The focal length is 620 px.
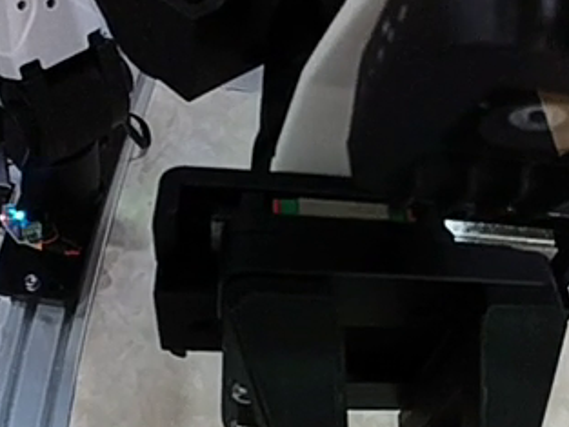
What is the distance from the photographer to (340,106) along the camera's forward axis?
0.12 meters

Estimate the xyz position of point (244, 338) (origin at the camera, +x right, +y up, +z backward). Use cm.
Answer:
(-0.7, -2.2, -11.1)

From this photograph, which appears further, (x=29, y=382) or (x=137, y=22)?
(x=29, y=382)

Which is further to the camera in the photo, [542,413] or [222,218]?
[222,218]

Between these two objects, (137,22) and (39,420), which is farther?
(39,420)

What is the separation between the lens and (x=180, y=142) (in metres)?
0.55

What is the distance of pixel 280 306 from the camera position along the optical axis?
113 millimetres

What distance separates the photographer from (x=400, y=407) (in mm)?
159

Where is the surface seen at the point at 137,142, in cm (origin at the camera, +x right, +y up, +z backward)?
(-12.9, 6.3, -53.3)

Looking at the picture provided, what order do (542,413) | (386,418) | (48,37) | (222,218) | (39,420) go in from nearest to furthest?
(542,413) < (222,218) < (48,37) < (39,420) < (386,418)

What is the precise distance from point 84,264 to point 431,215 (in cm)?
36.5

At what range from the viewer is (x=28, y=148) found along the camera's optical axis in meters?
0.37

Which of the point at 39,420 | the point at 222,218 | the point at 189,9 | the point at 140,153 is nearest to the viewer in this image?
the point at 222,218

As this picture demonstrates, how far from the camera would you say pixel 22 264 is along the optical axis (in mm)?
429

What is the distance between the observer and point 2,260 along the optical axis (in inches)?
16.86

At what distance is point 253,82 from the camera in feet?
2.02

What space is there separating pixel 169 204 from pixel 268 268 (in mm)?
29

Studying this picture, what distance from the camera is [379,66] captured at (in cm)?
7.7

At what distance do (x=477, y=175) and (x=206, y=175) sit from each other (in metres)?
0.06

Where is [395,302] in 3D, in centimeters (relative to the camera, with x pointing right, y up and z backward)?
(2.2, -1.8, -12.4)

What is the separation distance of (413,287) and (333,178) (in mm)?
30

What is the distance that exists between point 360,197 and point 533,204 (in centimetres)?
4.7

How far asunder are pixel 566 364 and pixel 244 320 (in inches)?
17.62
